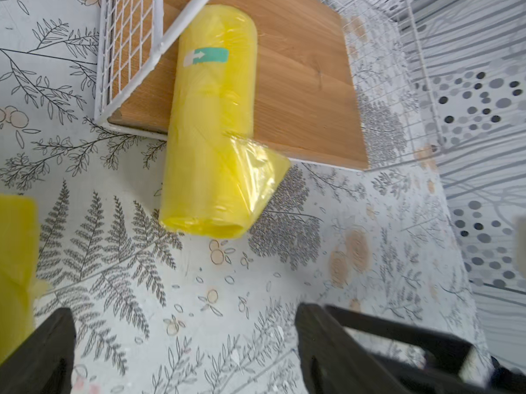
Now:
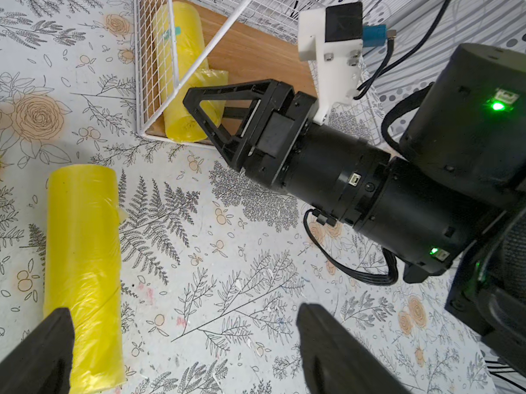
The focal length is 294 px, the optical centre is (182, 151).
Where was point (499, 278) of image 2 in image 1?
moved
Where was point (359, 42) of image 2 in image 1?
moved
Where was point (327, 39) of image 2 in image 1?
moved
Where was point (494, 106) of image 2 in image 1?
moved
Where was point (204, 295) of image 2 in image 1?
[183, 382]
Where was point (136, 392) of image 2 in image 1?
out of view
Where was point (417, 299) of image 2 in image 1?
hidden
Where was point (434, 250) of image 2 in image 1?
moved
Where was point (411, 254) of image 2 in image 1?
moved
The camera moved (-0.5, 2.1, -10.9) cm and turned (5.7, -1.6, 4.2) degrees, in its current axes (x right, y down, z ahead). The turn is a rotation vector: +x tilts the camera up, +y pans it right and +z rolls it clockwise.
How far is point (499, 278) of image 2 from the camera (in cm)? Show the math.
Same point in image 1: it moved, so can't triangulate
Depth ≈ 14.7 cm
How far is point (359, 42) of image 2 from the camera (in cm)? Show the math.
Same point in image 1: it moved, so can't triangulate
Depth ≈ 20.9 cm
